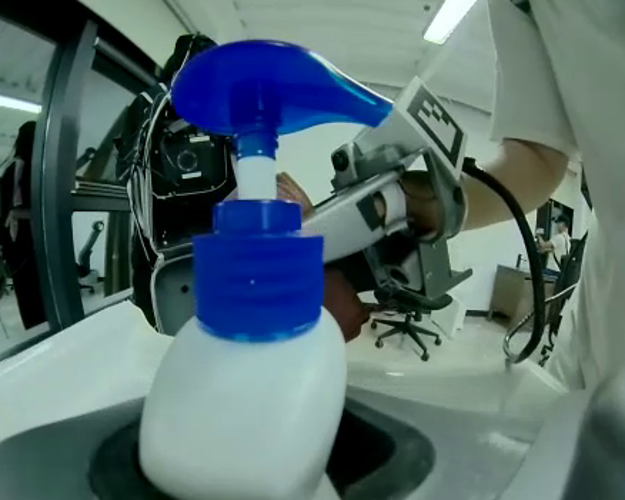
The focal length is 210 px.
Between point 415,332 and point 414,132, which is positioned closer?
point 414,132

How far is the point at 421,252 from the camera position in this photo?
156mm

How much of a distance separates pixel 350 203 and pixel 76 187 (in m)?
1.111

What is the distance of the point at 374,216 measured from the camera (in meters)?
0.129

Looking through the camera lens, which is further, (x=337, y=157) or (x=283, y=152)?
(x=283, y=152)

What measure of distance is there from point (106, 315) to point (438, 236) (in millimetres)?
295

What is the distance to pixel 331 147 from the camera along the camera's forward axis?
7.686 ft

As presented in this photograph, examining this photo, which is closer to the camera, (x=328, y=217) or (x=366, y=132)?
(x=328, y=217)

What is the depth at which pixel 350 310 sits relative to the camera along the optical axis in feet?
0.473

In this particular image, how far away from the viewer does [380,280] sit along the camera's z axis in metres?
0.189

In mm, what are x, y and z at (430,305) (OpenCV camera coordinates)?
(912, 394, 1589)

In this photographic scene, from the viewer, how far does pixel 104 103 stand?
1925mm

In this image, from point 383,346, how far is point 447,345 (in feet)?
2.077

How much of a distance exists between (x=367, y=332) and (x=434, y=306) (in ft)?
2.064

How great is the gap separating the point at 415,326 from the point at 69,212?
2519 mm

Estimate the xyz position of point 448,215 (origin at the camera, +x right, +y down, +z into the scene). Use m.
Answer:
(0.091, -0.024, 0.140)

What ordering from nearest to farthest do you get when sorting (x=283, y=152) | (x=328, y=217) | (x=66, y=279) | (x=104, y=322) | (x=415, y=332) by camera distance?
(x=328, y=217) < (x=104, y=322) < (x=66, y=279) < (x=415, y=332) < (x=283, y=152)

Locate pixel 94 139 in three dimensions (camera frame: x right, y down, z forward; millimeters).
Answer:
(-3019, -1792, 1997)

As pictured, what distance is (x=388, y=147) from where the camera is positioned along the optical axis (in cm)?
14.7

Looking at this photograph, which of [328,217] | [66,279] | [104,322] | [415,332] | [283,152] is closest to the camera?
[328,217]

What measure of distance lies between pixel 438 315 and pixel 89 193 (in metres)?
2.920

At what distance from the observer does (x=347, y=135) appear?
2328 mm

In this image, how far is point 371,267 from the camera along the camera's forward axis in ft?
0.601
